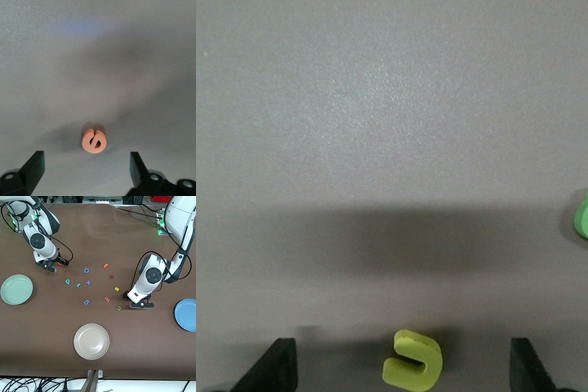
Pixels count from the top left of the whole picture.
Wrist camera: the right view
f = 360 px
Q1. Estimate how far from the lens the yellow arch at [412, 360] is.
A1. Approximately 16.6 cm

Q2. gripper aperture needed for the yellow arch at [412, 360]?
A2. Approximately 2.3 cm

